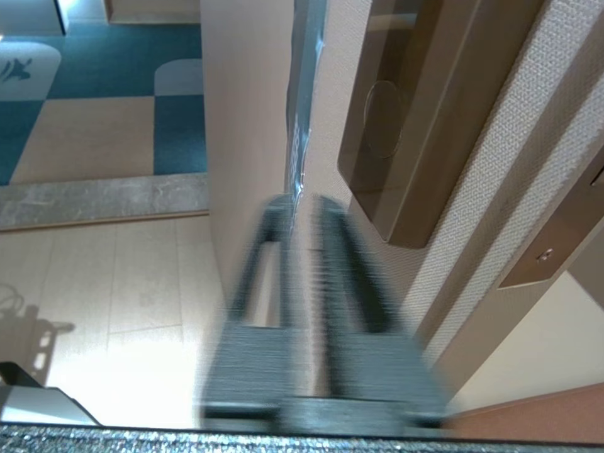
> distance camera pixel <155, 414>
About 917 mm
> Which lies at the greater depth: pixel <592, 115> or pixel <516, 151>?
Pixel <516, 151>
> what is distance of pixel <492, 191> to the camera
About 165 mm
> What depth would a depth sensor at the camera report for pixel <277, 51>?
About 388 mm
